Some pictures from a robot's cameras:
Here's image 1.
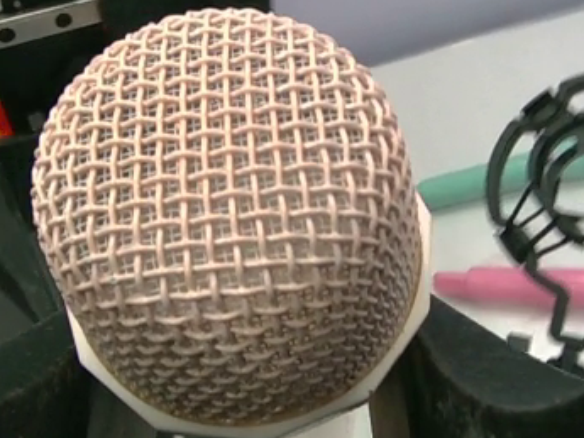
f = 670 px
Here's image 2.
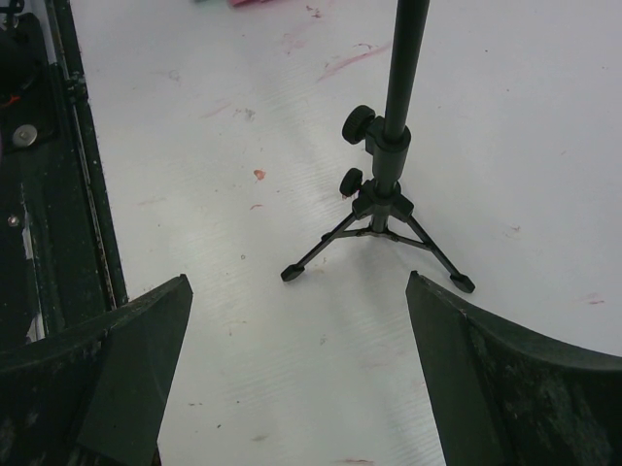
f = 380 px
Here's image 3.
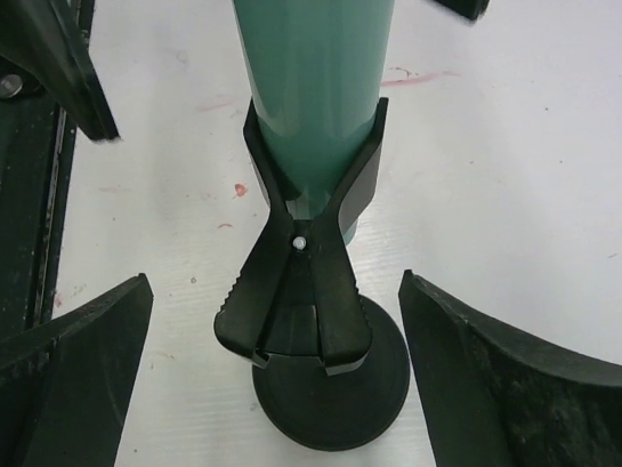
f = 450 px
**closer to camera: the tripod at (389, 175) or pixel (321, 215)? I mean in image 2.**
The tripod at (389, 175)

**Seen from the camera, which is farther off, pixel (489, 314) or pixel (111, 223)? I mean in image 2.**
Pixel (111, 223)

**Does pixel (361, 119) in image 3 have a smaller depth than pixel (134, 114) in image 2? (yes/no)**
Yes

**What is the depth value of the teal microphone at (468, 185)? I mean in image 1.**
0.684 m

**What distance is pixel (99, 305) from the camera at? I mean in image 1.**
0.075 m

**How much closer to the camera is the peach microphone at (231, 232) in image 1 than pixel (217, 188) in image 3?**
0.312 m

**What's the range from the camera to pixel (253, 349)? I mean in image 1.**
0.074 m

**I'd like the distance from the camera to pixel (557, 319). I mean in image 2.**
0.313 m

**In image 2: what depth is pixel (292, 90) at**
0.411 m

